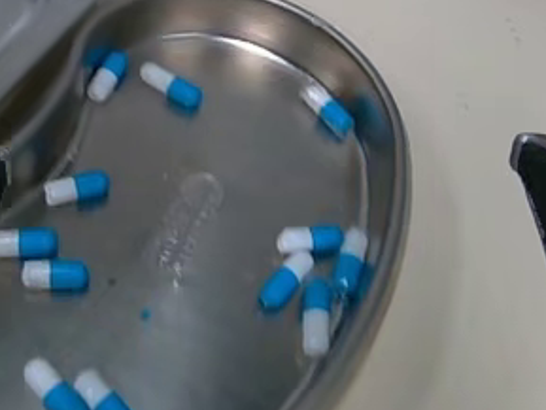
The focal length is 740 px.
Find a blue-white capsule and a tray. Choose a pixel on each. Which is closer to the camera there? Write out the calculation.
Blue-white capsule: pixel (333, 116), depth ≈ 24.9 cm
Tray: pixel (220, 382), depth ≈ 18.8 cm
Comparison: 18.8 < 24.9
Answer: tray
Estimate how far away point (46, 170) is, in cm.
22.2
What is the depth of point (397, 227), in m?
0.21
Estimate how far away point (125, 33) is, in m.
0.26
